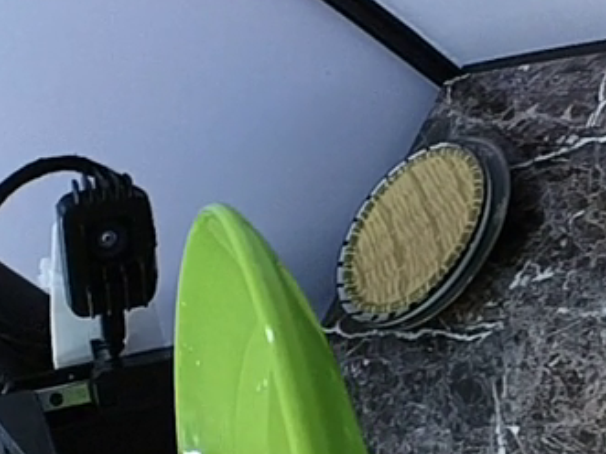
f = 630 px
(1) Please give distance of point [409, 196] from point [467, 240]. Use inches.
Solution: 5.0 in
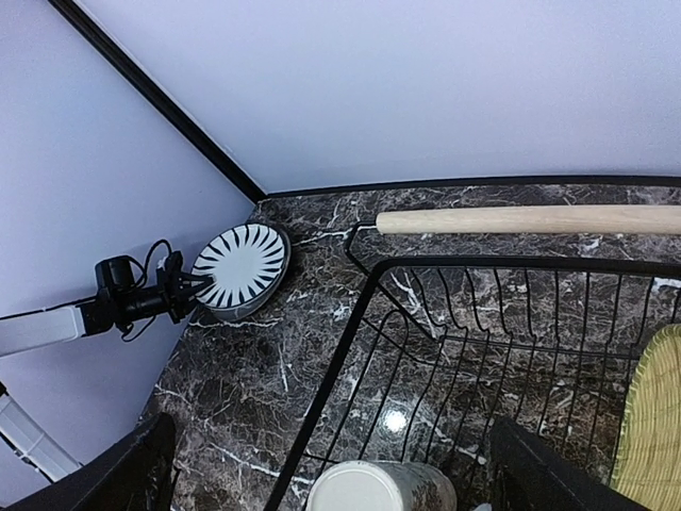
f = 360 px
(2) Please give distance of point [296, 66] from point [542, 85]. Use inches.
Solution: 14.1 in
